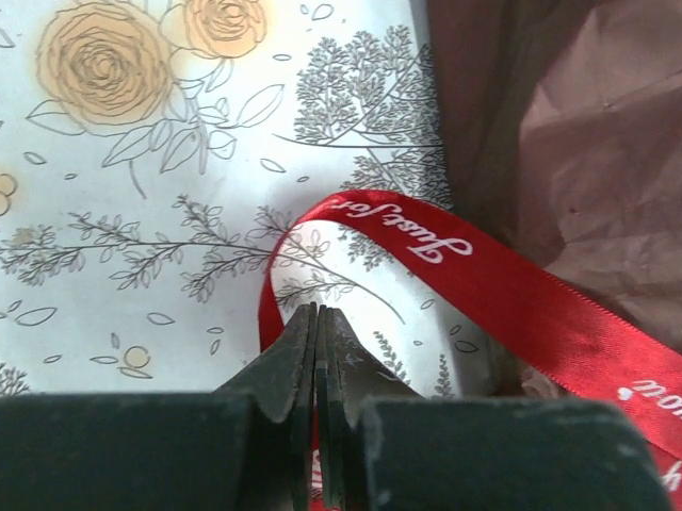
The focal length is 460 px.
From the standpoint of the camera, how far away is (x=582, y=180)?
0.125 m

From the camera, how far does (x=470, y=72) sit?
0.148 m

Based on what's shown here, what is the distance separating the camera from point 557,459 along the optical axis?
0.101ft

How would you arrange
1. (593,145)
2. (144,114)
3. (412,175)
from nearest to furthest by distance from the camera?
(593,145) → (144,114) → (412,175)

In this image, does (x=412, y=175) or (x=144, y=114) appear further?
(x=412, y=175)

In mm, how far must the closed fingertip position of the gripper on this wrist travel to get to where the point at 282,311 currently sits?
16

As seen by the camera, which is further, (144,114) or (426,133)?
(426,133)

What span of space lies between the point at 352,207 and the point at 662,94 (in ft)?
0.295

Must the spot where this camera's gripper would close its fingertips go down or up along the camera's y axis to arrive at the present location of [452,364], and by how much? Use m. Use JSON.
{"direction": "down", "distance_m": 0.021}

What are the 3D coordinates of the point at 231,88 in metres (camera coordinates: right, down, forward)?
(-0.036, -0.055, 0.151)

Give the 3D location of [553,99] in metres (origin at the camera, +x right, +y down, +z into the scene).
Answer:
(0.057, -0.042, 0.124)

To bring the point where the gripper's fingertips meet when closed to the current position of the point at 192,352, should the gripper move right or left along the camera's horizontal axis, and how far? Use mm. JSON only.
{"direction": "left", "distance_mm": 43}

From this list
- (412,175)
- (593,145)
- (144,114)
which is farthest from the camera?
(412,175)

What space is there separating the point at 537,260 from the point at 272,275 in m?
0.083

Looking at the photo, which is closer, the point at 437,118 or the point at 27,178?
the point at 27,178

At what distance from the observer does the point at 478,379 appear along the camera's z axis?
0.582ft

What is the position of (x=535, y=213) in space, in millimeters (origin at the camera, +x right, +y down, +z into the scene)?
(54, -12, 129)

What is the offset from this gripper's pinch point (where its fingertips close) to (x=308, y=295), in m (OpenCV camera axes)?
(-0.005, -0.006, 0.010)

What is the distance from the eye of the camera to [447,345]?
17.4cm

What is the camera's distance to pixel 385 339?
0.167 m

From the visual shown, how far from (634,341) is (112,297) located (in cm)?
15.3

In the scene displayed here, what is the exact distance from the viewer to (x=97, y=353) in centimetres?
14.1

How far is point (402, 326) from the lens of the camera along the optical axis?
169 millimetres

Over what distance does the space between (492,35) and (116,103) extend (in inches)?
4.69

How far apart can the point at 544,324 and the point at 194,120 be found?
0.405 ft

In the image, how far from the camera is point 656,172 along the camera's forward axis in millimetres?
123

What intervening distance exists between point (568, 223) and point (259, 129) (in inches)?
3.93
